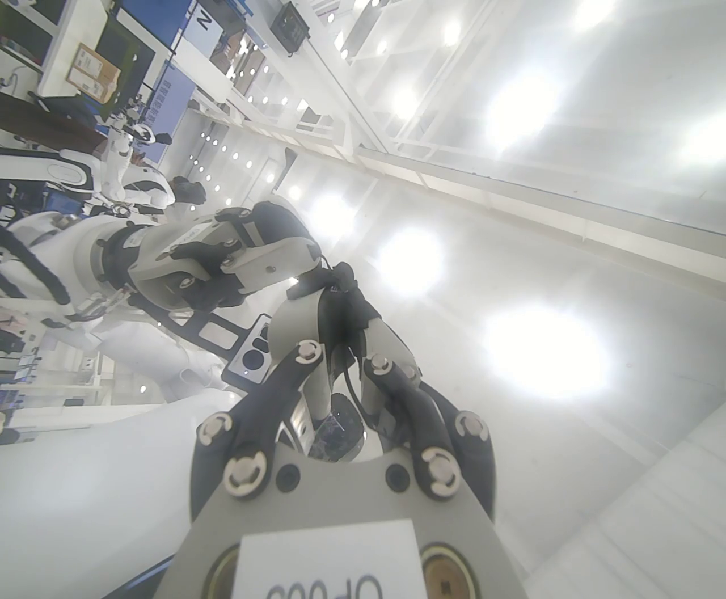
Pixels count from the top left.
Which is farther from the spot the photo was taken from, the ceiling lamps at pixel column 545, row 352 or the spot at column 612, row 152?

The spot at column 612, row 152, I'd say.

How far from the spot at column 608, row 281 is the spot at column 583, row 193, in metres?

Around 0.68 metres, point to point.

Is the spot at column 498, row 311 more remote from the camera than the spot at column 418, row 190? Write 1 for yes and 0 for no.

0

